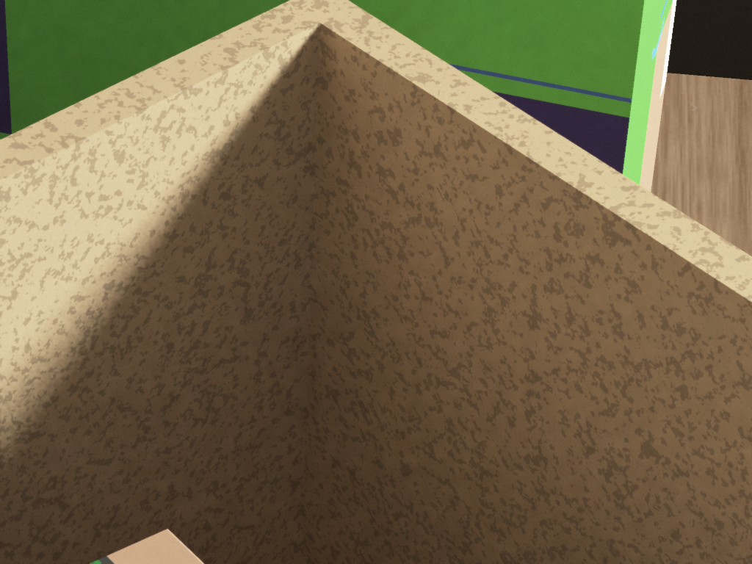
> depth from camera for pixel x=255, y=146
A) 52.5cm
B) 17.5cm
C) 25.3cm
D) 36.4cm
A)
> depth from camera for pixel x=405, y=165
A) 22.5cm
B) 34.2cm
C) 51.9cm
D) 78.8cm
C)
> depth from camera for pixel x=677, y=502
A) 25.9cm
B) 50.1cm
B)
